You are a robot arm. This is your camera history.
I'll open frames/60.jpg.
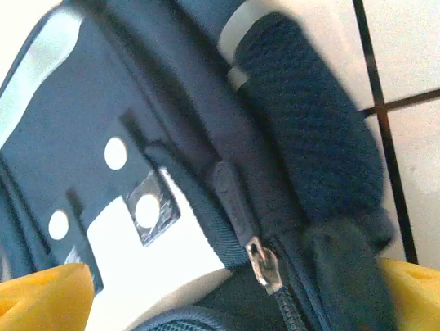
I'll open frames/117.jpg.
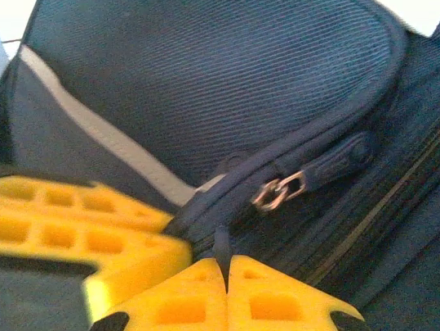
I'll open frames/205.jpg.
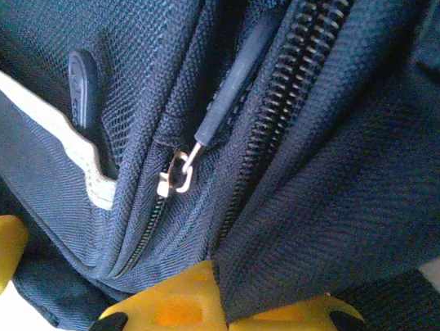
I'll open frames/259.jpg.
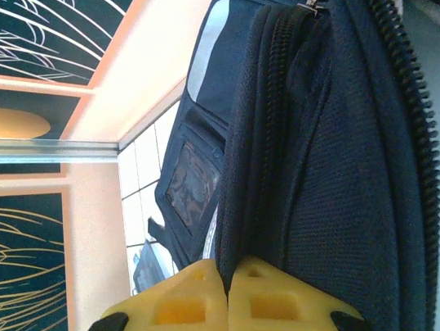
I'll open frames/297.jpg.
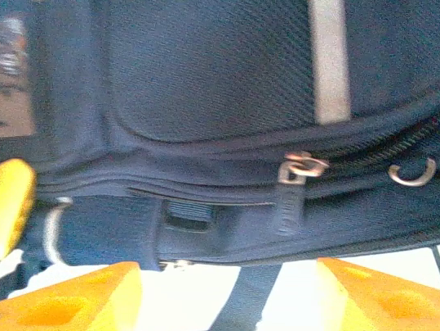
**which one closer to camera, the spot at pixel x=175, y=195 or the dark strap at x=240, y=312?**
The spot at pixel x=175, y=195 is in front.

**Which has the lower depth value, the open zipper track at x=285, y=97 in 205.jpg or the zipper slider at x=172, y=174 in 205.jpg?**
The open zipper track, I think.

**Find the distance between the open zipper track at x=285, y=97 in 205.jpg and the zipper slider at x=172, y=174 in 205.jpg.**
Roughly 0.038 m.

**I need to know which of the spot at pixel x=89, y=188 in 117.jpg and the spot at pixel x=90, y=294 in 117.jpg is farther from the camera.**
It would be the spot at pixel x=89, y=188 in 117.jpg.

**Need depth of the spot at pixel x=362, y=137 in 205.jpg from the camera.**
Its depth is about 0.063 m.

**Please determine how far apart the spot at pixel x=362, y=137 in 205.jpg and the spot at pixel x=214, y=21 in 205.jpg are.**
Roughly 0.041 m in a straight line.

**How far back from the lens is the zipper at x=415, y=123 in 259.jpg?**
Approximately 0.069 m.

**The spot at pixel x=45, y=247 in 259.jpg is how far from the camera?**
That's 0.654 m.

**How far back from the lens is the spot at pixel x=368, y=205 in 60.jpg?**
Close to 0.105 m.

